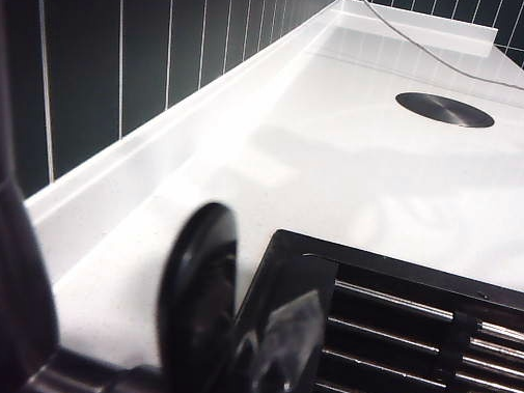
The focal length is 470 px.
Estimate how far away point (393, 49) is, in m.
1.205
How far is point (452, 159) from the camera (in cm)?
59.9
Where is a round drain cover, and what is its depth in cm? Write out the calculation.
Position in the image: (436, 108)
Endpoints: (396, 97), (494, 122)
Apparent size = √((494 - 396)² + (122 - 97)²) = 101 px
Real size ≈ 16.5 cm
Distance from the camera = focal length · real size / apparent size = 470 · 16.5 / 101 = 76.8 cm
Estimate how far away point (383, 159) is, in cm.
55.8
